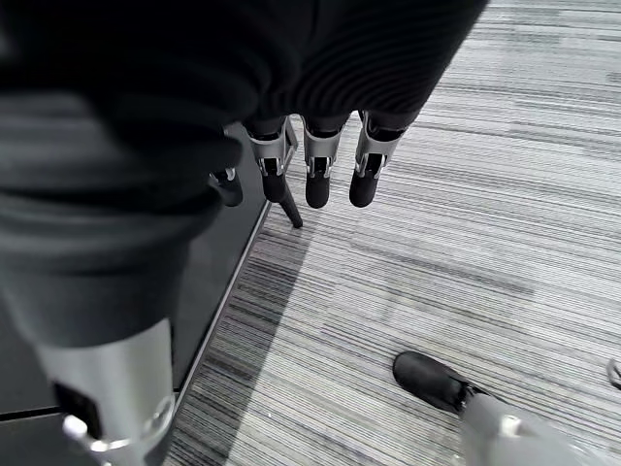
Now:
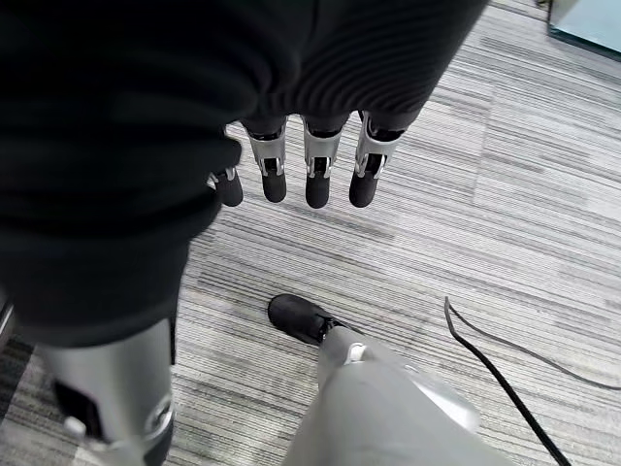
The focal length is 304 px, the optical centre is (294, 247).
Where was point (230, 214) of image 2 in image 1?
[347, 267]
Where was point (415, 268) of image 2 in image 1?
[566, 328]
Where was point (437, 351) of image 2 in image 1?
[604, 431]
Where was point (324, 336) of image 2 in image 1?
[464, 403]
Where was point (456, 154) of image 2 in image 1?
[600, 198]
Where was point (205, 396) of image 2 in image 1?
[332, 453]
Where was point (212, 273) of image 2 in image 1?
[333, 324]
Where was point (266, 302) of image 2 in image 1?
[390, 359]
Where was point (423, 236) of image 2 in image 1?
[571, 291]
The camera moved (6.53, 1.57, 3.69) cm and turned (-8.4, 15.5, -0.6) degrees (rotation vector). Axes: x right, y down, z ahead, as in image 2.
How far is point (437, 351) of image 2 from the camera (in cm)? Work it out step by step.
In image 1: (604, 431)
Lens distortion: too large to triangulate
Depth ≈ 54.7 cm
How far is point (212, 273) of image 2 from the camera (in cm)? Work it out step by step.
In image 1: (333, 324)
Lens distortion: small
Without the rotation = (333, 324) rotated by (8.4, -15.5, 0.6) degrees = (250, 278)
Shift in x = 250 − 212 = 38 px
Pixels from centre = 250 − 294 = -44 px
Depth = (focal length × move right − pixels from centre × move ahead) / shift = (304 × 6.53 − (-44) × 3.69) / 38 = (1985.12 − (-162.36)) / 38 = 2147.48 / 38 = 56.5 cm
